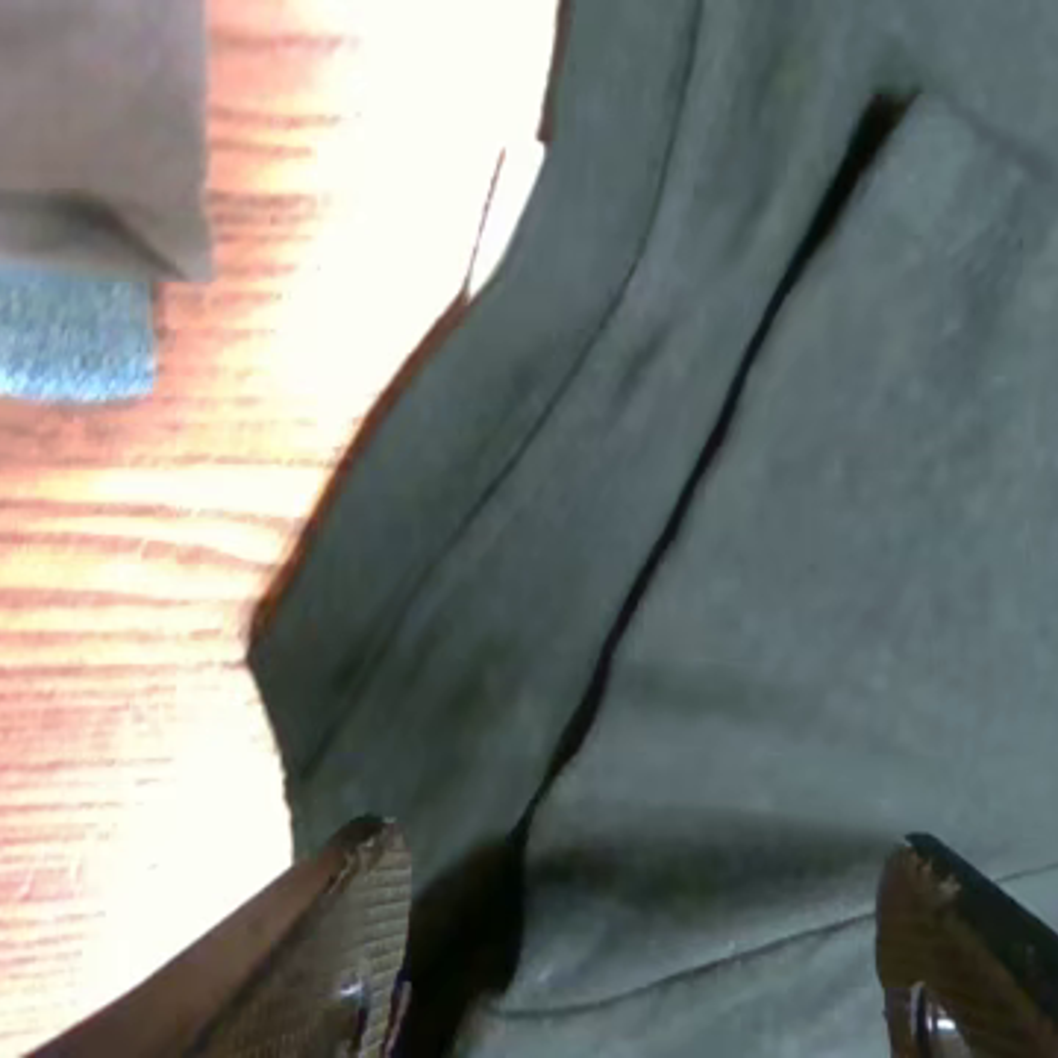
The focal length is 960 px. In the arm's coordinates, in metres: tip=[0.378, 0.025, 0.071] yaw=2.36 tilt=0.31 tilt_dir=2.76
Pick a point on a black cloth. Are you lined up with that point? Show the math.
Black cloth: at (956, 486)
Where the gripper would land: (515, 575)
Error right in the picture ≈ 0.088 m
Error up in the picture ≈ 0.010 m
Picture right, in the arm's axes = (cos(yaw), sin(yaw)) = (cos(2.36), sin(2.36)) = (-0.710, 0.704)
Picture up, in the arm's axes = (-sin(yaw), cos(yaw)) = (-0.704, -0.710)
Move = error right × picture right + error up × picture up = 0.088 × (-0.710, 0.704) + 0.010 × (-0.704, -0.710) = (-0.070, 0.055) m
Target = tip + move = (0.378, 0.025) + (-0.070, 0.055) = (0.308, 0.080) m
Distance to move = √((-0.070)² + 0.055²) = 0.089 m
Lined up (within 0.02 m)? 0.089 ≥ 0.02, so no
